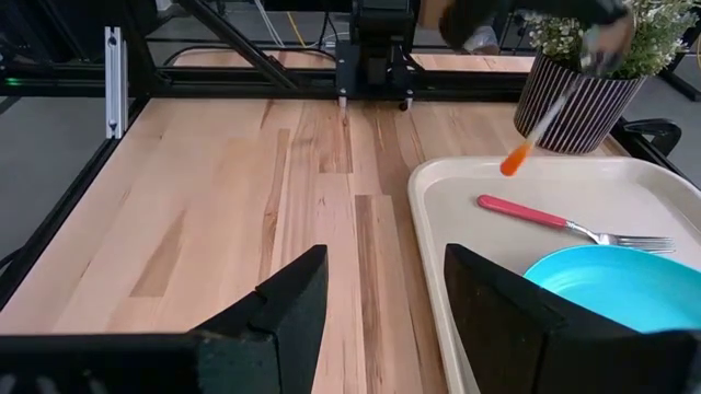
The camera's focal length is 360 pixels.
the fork camera range (cm):
39.5
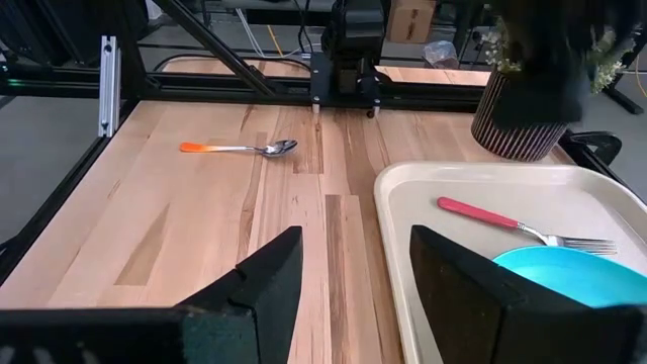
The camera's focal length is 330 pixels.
the fork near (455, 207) camera range (cm):
41.2
